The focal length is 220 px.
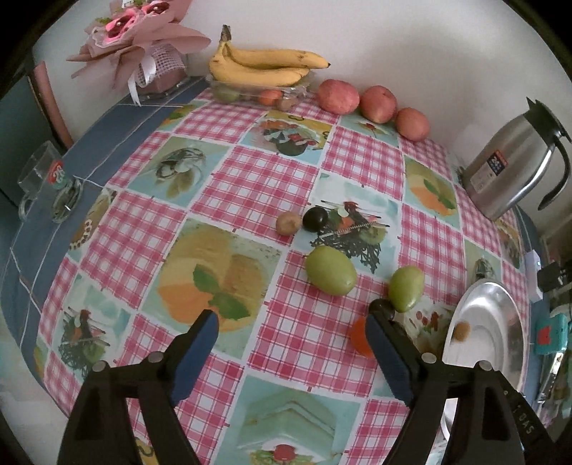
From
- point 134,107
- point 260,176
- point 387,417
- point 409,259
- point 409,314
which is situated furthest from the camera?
point 134,107

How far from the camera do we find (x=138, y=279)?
0.638 feet

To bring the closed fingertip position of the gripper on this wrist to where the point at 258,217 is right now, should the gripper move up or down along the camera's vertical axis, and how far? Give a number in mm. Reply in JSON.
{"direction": "up", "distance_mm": 73}

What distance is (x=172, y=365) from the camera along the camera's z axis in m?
0.063

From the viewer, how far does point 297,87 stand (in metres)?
0.292

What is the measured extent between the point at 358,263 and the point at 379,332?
149 millimetres

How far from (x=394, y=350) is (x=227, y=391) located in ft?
0.517

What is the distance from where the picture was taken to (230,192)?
25.1cm

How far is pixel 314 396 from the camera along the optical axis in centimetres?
17.1

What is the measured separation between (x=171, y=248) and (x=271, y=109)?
29.7 centimetres

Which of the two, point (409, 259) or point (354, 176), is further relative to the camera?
point (354, 176)

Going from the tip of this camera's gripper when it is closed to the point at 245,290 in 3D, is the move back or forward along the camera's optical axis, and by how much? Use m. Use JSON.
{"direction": "forward", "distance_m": 0.076}

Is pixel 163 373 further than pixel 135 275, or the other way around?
pixel 135 275

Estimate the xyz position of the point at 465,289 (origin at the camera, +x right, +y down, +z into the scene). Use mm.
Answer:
(248, 53, 234)

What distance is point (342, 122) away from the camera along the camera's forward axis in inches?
13.45

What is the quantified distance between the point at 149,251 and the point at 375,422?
0.995 ft

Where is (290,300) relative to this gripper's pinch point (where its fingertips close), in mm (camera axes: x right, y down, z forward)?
(0, 12, 78)

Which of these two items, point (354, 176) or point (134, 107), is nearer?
point (354, 176)

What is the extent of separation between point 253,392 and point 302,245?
0.155 m

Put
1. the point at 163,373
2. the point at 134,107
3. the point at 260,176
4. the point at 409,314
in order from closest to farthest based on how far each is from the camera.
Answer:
1. the point at 163,373
2. the point at 409,314
3. the point at 260,176
4. the point at 134,107

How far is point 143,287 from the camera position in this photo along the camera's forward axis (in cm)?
19.2

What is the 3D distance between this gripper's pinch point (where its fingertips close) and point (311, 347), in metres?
0.084

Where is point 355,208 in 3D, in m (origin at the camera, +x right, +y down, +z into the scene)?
(0.082, -0.054, 0.262)

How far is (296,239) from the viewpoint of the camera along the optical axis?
0.771ft

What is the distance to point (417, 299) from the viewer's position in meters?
0.192

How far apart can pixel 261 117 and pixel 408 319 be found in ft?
1.210

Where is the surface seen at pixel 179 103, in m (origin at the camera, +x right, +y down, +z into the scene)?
(-0.226, -0.304, 0.333)
